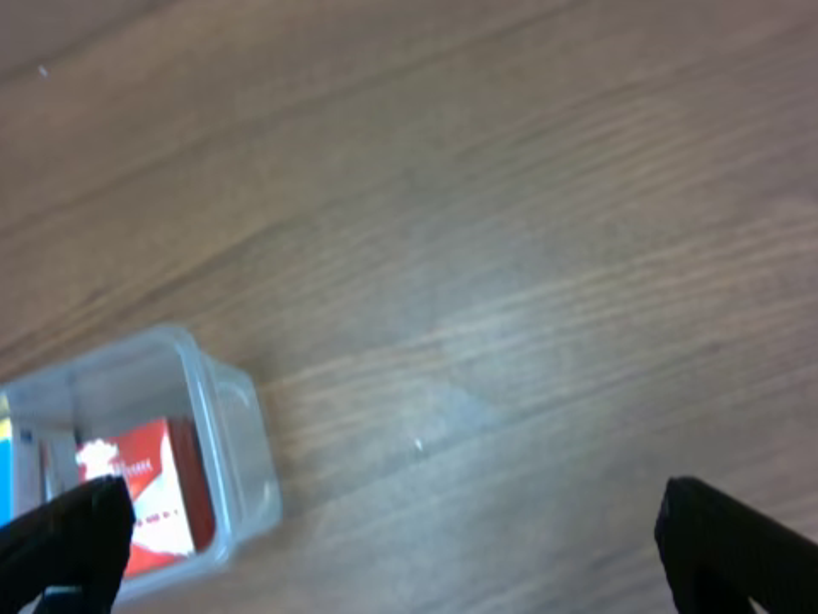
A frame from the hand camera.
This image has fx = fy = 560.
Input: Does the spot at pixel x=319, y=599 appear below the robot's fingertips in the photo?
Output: yes
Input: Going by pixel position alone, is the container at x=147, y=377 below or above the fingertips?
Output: above
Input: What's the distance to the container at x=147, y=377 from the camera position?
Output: 36 centimetres
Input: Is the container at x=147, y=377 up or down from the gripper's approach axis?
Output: down
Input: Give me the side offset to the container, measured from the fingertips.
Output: 16 centimetres left
